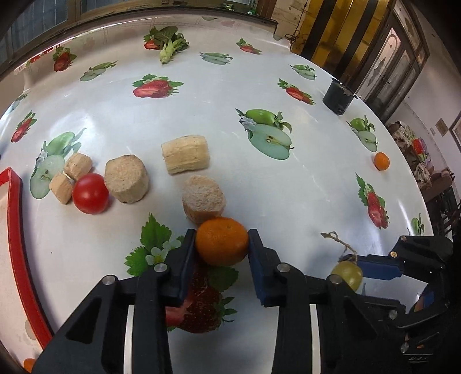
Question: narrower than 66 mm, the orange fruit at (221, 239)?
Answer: Yes.

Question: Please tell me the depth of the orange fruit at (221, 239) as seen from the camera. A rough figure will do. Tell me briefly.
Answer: In this image, the depth of the orange fruit at (221, 239) is roughly 101 mm.

